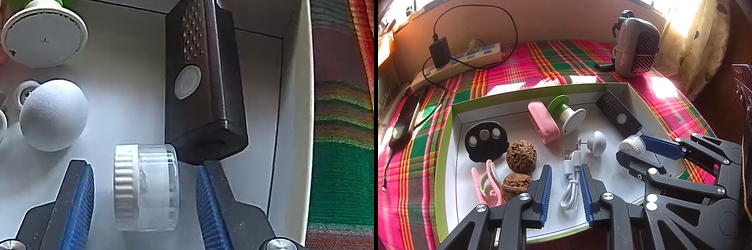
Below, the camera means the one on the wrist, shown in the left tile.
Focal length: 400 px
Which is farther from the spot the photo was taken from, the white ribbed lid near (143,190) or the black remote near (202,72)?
black remote
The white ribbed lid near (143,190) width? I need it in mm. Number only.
19
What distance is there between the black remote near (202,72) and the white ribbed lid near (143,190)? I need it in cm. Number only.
4.6
